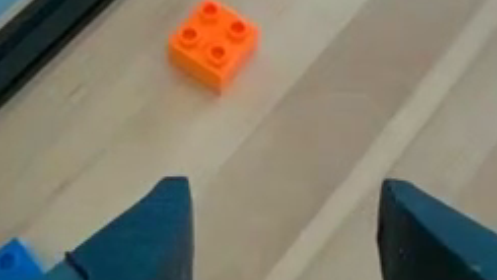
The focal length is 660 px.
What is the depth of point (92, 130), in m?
0.313
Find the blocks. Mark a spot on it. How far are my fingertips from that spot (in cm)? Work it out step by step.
Where the fingertips would meet: at (287, 212), depth ≈ 11.0 cm
Blocks: at (211, 43), depth ≈ 31.2 cm
Ahead = object depth − fingertip depth = 31.2 − 11.0 = 20.2 cm
Right of the fingertips ≈ -1.7 cm
Down from the fingertips ≈ -4.5 cm
Straight-line distance = √(ahead² + right² + down²) = √(20.2² + (-1.7)² + (-4.5)²) = 20.8 cm
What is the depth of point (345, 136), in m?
0.315
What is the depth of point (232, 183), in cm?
30.5
